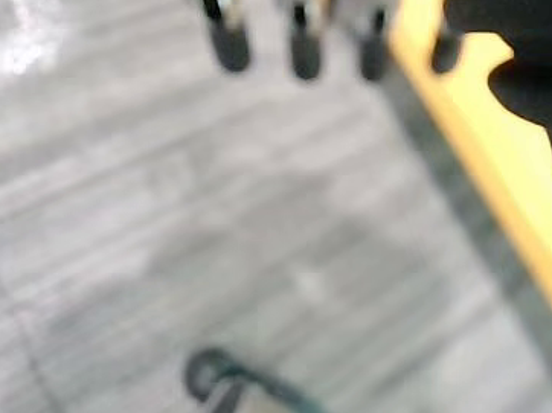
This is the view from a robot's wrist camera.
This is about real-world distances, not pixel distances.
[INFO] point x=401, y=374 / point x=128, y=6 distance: 56 cm
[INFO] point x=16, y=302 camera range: 50 cm
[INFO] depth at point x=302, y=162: 57 cm
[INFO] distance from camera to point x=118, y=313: 51 cm
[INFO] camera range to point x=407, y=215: 57 cm
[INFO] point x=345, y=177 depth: 57 cm
